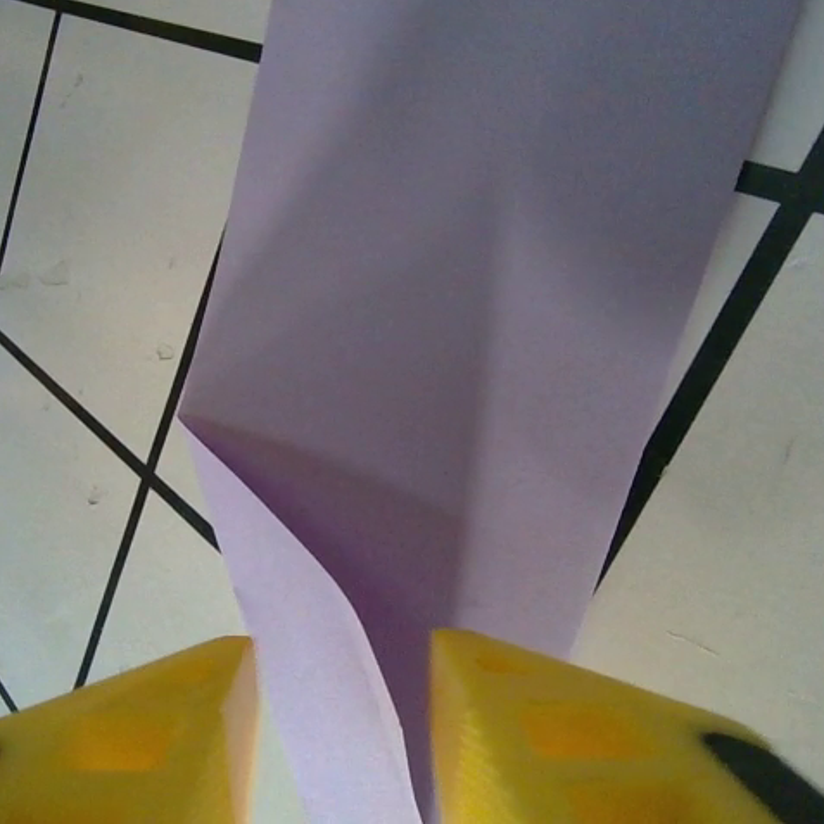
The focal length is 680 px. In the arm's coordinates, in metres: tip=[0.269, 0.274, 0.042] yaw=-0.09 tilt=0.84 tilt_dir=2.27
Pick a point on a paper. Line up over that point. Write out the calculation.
Paper: pixel (484, 194)
Going straight down, the gripper lands at: (447, 628)
Offset right in the picture ≈ 0.012 m
Offset up in the picture ≈ 0.072 m
Picture right, in the arm's axes = (cos(yaw), sin(yaw)) = (cos(-0.09), sin(-0.09)) = (0.996, -0.090)
Picture up, in the arm's axes = (-sin(yaw), cos(yaw)) = (0.090, 0.996)
Move = offset right × picture right + offset up × picture up = 0.012 × (0.996, -0.090) + 0.072 × (0.090, 0.996) = (0.018, 0.071) m
New position = tip + move = (0.269, 0.274) + (0.018, 0.071) = (0.287, 0.345) m
Distance to move = √(0.018² + 0.071²) = 0.073 m
Lined up before the move (within 0.02 m)? 0.073 ≥ 0.02, so no
